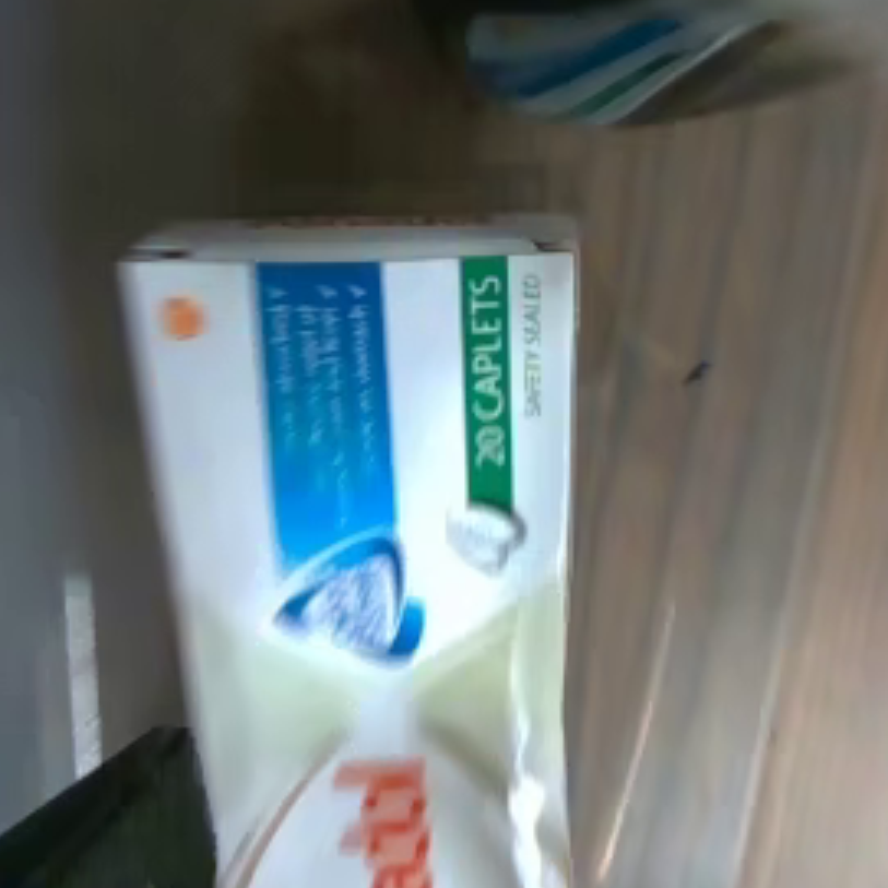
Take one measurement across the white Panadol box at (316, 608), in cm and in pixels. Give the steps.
Real size: about 4.7 cm
Endpoints: (182, 611), (562, 603)
Size in the image = sqrt((562 - 182)^2 + (611 - 603)^2) = 380 px
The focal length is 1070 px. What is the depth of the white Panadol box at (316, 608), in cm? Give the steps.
Distance = focal length * real size / size in the image = 1070 * 4.7 / 380 = 13.2 cm
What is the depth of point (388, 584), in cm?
13.0
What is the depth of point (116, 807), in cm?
7.7
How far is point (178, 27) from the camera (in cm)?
13.9
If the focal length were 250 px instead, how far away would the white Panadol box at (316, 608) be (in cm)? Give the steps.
Distance = focal length * real size / size in the image = 250 * 4.7 / 380 = 3.1 cm
